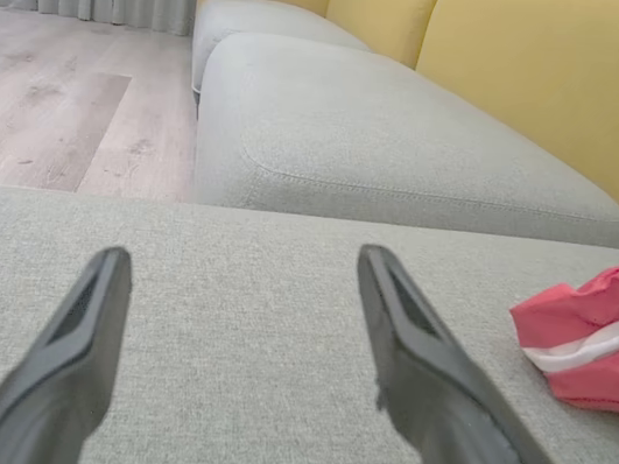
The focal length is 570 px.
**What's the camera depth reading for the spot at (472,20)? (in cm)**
Roughly 141.3 cm from the viewpoint.

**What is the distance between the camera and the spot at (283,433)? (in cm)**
The camera is 23.8 cm from the spot at (283,433).

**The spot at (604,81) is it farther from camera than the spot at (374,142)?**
Yes

